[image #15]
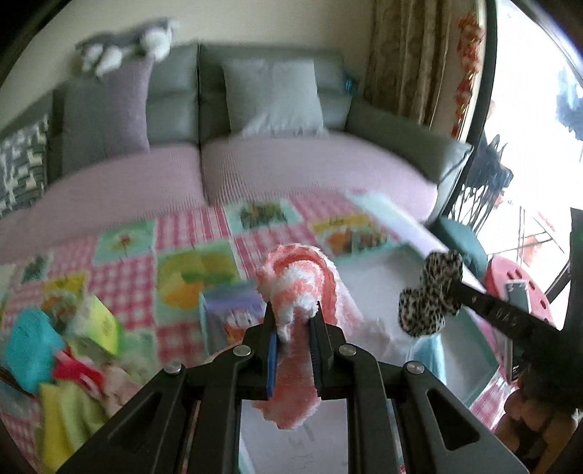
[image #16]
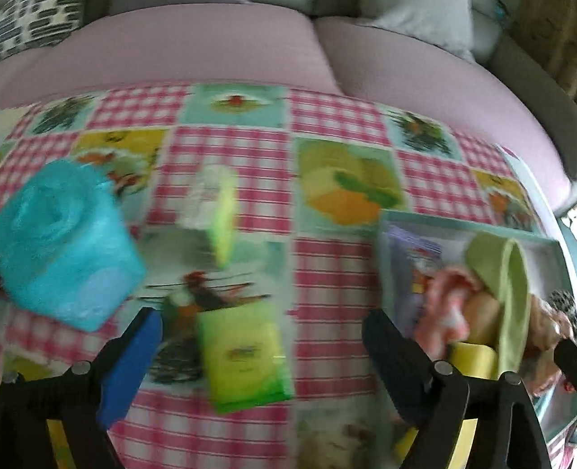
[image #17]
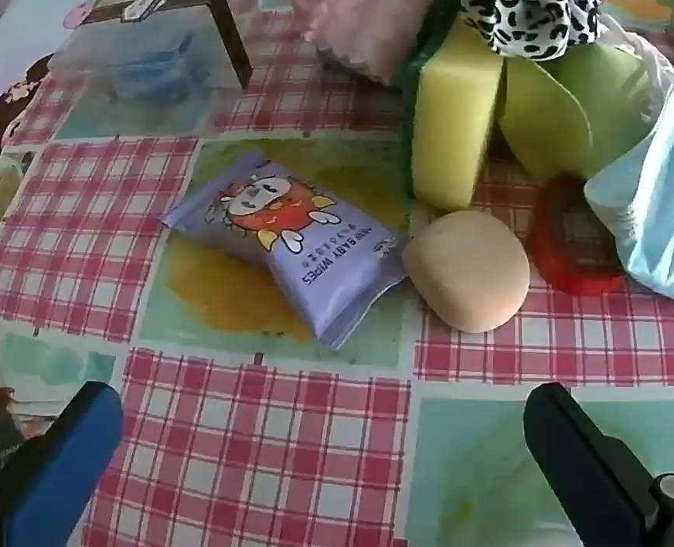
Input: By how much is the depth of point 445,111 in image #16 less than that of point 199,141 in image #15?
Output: 40.4 centimeters
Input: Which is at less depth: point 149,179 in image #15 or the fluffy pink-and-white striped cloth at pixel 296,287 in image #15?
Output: the fluffy pink-and-white striped cloth at pixel 296,287 in image #15
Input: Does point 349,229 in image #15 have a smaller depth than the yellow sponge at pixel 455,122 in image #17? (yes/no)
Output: no
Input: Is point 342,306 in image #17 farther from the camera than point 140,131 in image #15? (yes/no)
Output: no
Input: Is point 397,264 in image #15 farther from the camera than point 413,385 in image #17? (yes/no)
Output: yes
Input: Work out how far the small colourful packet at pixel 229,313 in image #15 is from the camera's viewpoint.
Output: 21.0 centimeters
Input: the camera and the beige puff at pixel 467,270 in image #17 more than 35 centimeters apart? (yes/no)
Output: no
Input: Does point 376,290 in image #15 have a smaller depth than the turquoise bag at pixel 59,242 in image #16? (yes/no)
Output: no
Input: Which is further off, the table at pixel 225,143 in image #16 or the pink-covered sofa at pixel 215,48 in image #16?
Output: the pink-covered sofa
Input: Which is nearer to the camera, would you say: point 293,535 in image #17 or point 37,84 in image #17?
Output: point 293,535 in image #17
